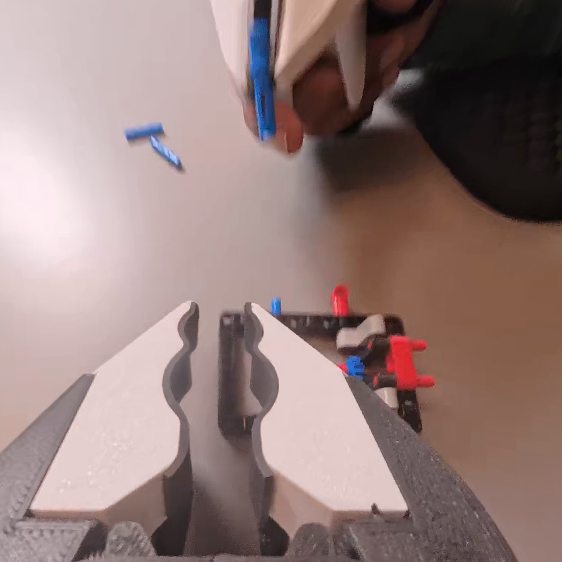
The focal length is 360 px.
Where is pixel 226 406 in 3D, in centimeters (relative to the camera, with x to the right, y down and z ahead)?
(-2.4, 5.7, 15.0)

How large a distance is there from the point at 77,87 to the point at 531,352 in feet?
1.03

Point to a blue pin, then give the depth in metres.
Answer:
(261,78), 0.105 metres

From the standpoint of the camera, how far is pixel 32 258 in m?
0.17

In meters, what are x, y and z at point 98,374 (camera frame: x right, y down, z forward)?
(-0.048, 0.025, 0.085)

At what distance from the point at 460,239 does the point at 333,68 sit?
0.392ft

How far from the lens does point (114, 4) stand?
30.2cm

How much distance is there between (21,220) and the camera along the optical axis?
18.4 centimetres

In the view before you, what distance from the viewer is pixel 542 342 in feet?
0.69

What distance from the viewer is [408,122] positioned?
0.29 meters

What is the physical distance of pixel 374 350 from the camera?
6.48 inches

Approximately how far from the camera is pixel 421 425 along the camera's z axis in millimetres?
155

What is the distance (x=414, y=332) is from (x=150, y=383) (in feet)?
0.49

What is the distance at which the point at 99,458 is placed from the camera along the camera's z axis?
0.205 feet

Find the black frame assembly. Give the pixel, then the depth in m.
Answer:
[313, 324], 0.179 m
